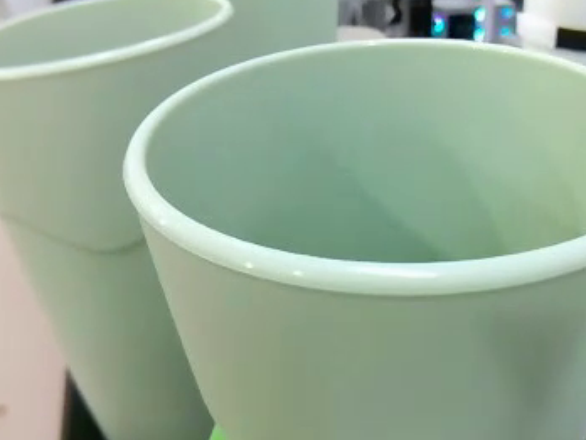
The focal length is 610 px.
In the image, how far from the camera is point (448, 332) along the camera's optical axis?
58mm

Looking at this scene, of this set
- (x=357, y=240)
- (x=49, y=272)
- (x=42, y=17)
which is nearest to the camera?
(x=357, y=240)

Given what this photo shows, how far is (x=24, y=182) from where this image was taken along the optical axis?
5.82 inches

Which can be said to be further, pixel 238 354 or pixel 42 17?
pixel 42 17

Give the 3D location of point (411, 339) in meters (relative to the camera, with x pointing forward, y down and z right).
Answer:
(0.059, 0.012, 0.012)

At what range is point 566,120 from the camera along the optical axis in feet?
0.33

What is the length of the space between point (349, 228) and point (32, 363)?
21.9cm

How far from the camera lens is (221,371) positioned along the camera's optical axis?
76mm

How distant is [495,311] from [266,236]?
0.07 meters

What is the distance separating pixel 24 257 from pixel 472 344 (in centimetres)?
14.8

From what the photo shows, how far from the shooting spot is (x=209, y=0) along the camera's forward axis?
18.1 centimetres

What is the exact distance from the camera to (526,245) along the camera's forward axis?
0.12 meters

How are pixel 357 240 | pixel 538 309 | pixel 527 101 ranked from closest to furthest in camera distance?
pixel 538 309 → pixel 527 101 → pixel 357 240

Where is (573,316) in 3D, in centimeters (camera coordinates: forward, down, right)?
(6.0, 1.0, 3.0)

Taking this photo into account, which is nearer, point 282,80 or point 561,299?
point 561,299

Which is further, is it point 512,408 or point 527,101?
point 527,101

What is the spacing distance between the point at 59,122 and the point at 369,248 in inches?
3.05

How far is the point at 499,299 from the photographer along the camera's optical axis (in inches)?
2.21

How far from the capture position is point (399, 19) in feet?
6.89

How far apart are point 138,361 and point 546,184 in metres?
0.14

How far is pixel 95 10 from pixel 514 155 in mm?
156

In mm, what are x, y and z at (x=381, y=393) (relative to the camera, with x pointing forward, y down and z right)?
(64, 19, 9)

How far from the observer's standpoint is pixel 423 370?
6.2 cm
